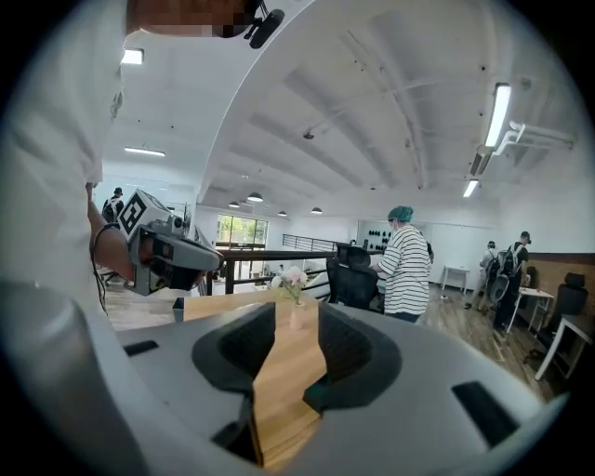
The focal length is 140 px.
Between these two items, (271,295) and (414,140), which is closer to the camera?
(271,295)

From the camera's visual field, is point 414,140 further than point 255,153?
No

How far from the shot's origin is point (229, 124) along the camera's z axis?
1.06 metres

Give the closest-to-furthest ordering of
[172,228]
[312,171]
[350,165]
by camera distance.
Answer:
1. [172,228]
2. [350,165]
3. [312,171]

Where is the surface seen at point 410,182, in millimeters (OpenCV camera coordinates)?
(4289, -2005, 4244)

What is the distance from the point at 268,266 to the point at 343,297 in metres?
7.56

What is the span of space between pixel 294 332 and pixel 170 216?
63.6 cm

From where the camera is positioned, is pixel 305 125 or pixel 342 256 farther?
pixel 305 125

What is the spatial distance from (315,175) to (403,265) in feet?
16.70

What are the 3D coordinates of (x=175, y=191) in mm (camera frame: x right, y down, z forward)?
(-4362, -1613, 3989)

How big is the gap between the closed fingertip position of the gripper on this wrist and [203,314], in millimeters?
717

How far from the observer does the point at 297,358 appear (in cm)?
41.1

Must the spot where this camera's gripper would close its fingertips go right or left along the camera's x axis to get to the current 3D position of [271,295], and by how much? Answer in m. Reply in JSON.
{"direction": "left", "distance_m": 0.171}

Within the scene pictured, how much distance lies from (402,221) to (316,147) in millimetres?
3581

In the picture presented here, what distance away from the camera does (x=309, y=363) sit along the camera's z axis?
1.291ft

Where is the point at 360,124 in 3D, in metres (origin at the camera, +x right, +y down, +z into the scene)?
(1.355, -2.380, 2.366)

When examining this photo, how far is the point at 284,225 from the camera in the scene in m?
7.56

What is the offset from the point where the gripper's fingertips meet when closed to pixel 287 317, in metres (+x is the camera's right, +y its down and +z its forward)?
(-0.040, 0.382, 0.577)

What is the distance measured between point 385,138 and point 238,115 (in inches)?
129.27

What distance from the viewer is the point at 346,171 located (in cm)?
478.6

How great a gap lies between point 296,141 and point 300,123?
69.7 centimetres

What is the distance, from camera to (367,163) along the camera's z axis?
389.1cm

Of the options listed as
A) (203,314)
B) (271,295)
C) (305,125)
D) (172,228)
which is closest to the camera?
(172,228)

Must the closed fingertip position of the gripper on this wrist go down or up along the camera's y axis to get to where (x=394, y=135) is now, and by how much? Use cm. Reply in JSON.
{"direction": "up", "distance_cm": 228.5}

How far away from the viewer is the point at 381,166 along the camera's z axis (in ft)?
12.76

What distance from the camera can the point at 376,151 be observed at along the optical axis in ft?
10.42

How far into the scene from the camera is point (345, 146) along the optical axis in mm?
3352
